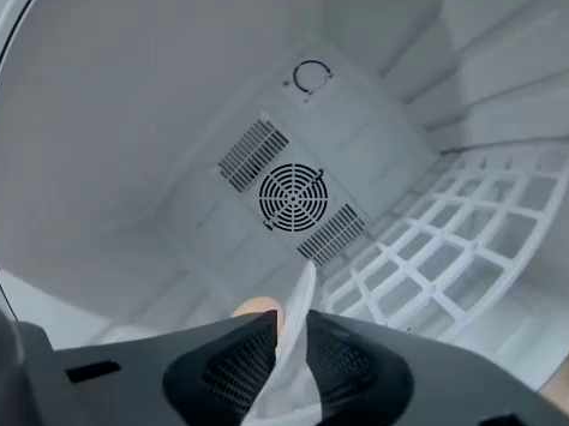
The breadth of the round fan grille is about 8.4 cm.
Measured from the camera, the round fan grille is 21.4 cm away.
